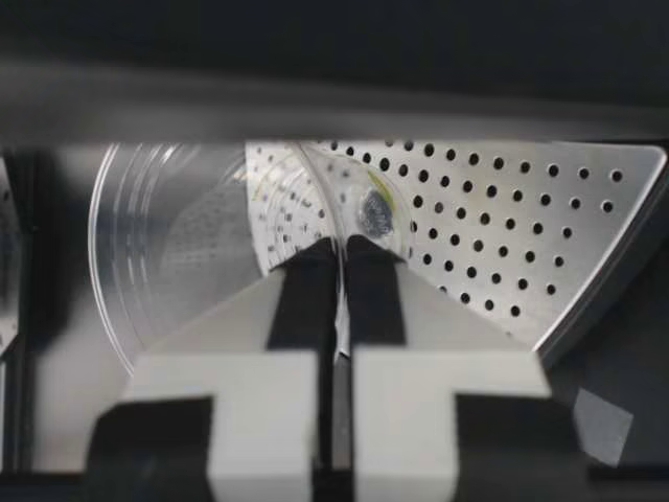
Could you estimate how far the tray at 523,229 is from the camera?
195 mm.
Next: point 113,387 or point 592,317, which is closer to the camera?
Point 592,317.
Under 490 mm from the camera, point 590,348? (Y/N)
Y.
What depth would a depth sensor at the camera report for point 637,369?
205 mm.
